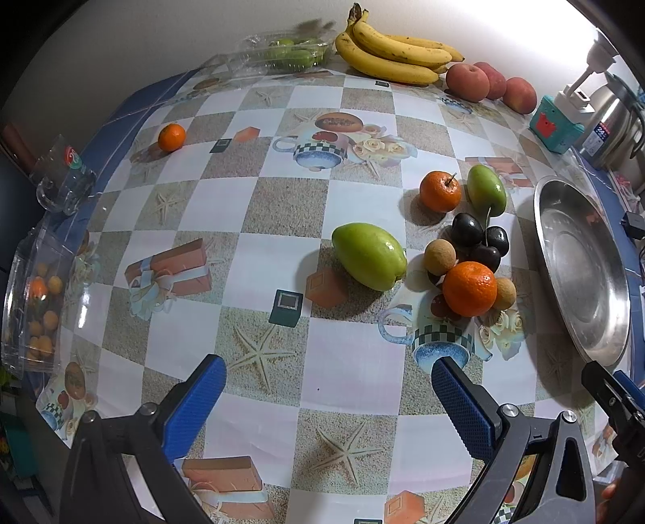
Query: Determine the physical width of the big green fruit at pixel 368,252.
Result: 5.0 centimetres
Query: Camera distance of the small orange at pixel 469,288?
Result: 14.2 centimetres
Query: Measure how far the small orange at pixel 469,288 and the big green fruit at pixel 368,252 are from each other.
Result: 7.1 centimetres
